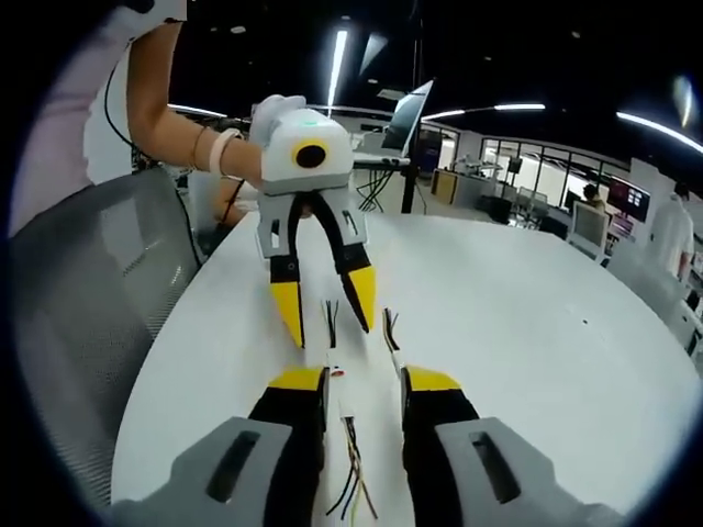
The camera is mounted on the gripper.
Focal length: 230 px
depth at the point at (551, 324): 24.5 cm
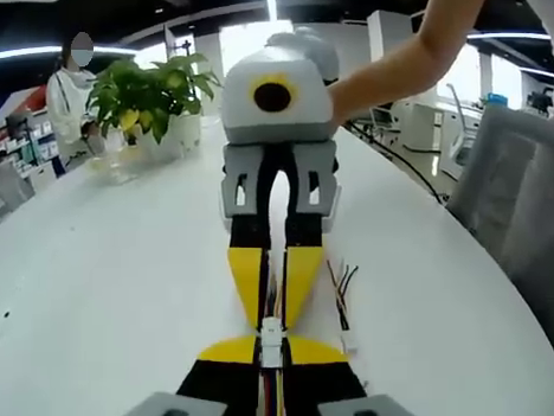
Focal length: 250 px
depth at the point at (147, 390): 11.8 cm
